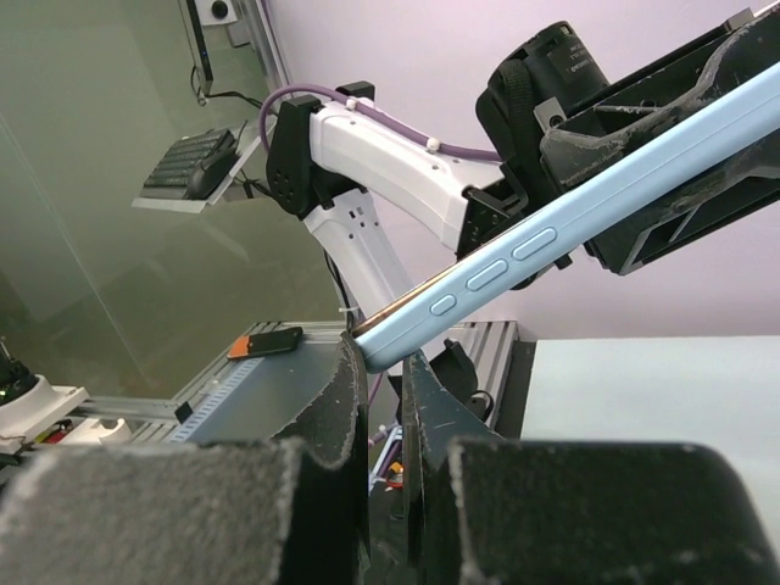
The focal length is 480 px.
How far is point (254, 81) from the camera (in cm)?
78.2
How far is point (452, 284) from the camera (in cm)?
13.1
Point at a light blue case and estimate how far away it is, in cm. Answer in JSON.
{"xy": [746, 115], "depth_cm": 10.8}
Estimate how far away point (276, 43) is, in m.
0.73
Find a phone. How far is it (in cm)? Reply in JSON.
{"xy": [283, 340], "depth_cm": 95.1}
